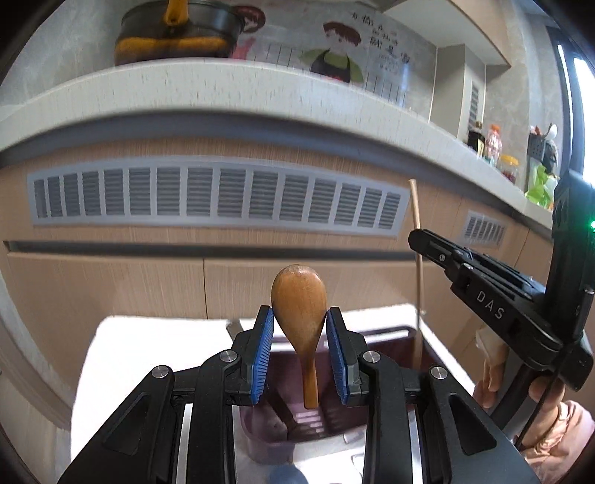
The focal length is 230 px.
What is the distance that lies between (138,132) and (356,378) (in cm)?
28.6

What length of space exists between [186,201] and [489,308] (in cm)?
28.6

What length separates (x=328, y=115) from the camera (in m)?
0.212

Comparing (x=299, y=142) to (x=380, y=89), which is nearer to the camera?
(x=299, y=142)

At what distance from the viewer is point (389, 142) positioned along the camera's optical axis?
245 mm

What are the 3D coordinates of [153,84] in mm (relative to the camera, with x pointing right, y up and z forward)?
(-142, 164, 145)

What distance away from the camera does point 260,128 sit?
0.223 meters

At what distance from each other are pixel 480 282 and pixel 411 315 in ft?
1.163

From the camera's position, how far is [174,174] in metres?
0.217

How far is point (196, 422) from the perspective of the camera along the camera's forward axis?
46mm

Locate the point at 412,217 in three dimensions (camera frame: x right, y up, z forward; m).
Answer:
(0.187, 0.056, 0.341)

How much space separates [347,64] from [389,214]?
29.49 inches

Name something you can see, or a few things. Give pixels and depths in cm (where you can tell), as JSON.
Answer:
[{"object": "brown wooden spoon", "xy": [299, 298], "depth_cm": 11.9}, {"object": "purple utensil holder", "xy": [298, 432]}, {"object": "chopstick", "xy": [415, 205]}, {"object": "grey vent grille", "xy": [216, 197], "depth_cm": 24.5}, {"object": "white cloth", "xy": [149, 354], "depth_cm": 22.8}]

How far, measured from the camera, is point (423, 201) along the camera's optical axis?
0.333m

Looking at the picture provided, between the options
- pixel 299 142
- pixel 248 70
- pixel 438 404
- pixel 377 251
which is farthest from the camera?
pixel 377 251

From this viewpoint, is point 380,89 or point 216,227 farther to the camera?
point 380,89

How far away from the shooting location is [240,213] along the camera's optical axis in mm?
262

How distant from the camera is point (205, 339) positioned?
0.280 meters
